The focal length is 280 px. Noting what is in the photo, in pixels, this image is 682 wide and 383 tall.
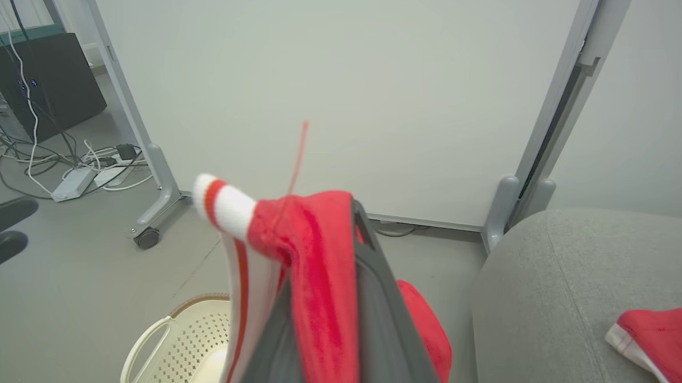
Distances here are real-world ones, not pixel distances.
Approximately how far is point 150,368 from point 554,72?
852 mm

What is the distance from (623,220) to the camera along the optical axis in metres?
0.35

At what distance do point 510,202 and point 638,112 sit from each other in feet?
0.95

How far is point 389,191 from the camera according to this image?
28.63 inches

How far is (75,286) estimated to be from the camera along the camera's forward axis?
26.99 inches

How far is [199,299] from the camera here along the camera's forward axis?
1.594 ft

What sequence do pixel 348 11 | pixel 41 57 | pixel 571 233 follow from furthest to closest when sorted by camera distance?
pixel 41 57
pixel 348 11
pixel 571 233

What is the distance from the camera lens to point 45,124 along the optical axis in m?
1.30

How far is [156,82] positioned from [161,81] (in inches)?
0.54

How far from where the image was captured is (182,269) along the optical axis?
730 mm

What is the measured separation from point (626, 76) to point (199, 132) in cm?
92.9

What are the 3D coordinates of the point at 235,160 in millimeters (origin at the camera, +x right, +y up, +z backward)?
(-292, 87, -768)

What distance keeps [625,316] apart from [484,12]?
0.48m

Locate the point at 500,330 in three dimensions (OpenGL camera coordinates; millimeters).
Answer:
(214, -188, -367)

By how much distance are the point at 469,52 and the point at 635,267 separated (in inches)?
16.31

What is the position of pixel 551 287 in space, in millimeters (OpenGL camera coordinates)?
(238, -109, -307)

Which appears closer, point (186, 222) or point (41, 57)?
point (186, 222)

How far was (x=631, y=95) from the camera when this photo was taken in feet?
1.59

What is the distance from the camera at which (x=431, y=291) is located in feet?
2.20

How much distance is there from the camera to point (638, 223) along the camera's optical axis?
346 mm

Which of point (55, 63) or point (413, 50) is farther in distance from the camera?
point (55, 63)

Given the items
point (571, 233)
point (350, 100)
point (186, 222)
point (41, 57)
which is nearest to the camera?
point (571, 233)

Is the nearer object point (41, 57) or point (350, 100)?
point (350, 100)
